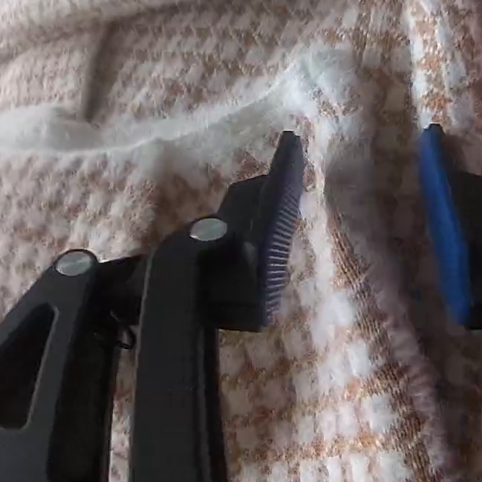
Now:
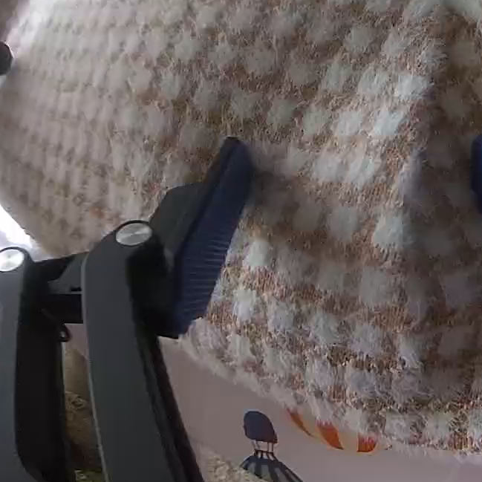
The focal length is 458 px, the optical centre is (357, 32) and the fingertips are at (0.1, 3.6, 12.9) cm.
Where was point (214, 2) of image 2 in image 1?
[13, 175]
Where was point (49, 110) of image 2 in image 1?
out of view
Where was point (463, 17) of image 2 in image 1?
[187, 184]
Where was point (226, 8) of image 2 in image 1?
[19, 179]
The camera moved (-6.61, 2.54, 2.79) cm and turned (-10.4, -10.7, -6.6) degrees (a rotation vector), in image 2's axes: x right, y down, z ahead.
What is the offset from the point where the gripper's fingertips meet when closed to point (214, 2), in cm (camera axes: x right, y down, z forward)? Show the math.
Same point in image 1: (13, 175)
Lens distortion: too large to triangulate
Depth by eye ~ 14.7 cm
Right of the camera ~ -4.8 cm
Down from the camera ~ -1.0 cm
From the fingertips = (right, down, depth) - fingertips = (-4.8, -1.0, 14.7) - (0.1, 3.6, 12.9) = (-4.9, -4.6, 1.8) cm
Would closing now pinch that exact spot? no
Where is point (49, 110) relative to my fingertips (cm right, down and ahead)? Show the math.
Same point in image 1: out of view, so can't triangulate
Depth by eye ~ 16.7 cm
Right of the camera ~ -13.6 cm
Down from the camera ~ 3.4 cm
From the fingertips = (right, down, depth) - fingertips = (-13.6, 3.4, 16.7) - (0.1, 3.6, 12.9) = (-13.7, -0.2, 3.8) cm
Would closing now pinch that exact spot? no
